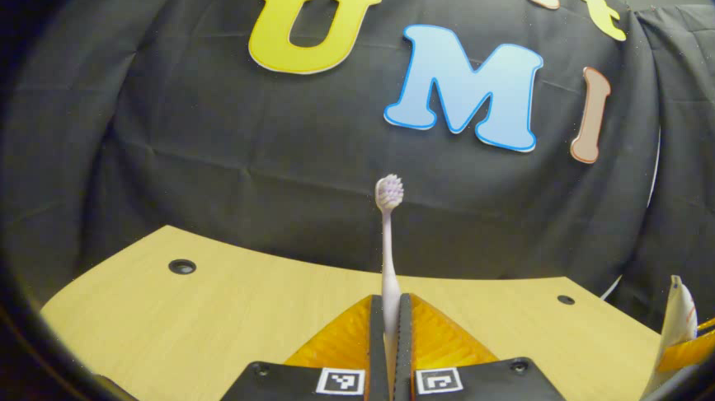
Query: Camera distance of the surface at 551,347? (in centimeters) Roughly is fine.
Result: 31 cm
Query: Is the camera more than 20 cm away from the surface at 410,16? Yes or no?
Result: Yes
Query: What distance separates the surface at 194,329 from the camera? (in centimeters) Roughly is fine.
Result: 28 cm
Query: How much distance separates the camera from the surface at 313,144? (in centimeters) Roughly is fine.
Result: 58 cm
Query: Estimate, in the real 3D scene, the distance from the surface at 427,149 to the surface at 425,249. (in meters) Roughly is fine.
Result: 0.29 m
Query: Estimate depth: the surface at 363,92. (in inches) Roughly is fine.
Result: 22 in
